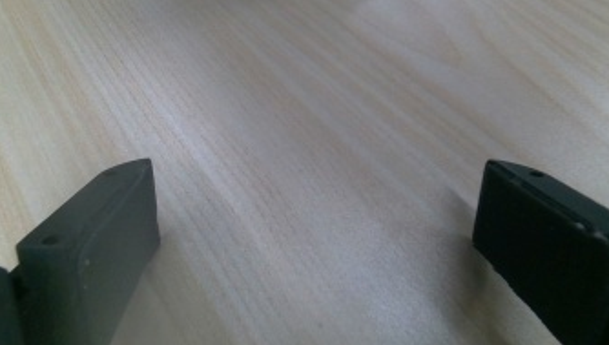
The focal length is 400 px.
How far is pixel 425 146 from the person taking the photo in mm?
115

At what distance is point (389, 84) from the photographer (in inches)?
4.89

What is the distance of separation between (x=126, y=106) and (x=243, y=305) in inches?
2.72

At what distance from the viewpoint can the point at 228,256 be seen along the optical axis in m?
0.098

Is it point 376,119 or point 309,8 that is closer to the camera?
point 376,119

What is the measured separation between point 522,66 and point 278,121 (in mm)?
81

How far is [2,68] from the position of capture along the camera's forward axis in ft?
0.399

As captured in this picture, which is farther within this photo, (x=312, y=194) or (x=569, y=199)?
(x=312, y=194)

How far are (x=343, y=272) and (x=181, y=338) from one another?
0.041 meters

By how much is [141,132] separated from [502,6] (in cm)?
13.1

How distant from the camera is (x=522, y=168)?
82 mm

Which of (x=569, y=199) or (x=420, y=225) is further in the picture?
(x=420, y=225)

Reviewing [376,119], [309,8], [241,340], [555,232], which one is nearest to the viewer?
[555,232]

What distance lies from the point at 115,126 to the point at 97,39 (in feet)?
0.125

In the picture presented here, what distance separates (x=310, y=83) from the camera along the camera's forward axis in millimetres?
123

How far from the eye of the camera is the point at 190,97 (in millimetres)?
119

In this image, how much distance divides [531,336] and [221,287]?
7.2 centimetres

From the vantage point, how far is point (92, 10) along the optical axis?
0.443 feet

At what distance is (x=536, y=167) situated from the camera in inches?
4.45

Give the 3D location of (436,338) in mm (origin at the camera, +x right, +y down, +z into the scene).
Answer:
(30, 37, 92)

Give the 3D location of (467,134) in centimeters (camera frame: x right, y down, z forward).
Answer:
(4.7, -1.1, 11.7)

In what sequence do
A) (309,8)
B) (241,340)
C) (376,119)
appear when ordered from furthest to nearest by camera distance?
1. (309,8)
2. (376,119)
3. (241,340)

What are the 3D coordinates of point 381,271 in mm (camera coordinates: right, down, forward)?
(19, 24, 99)
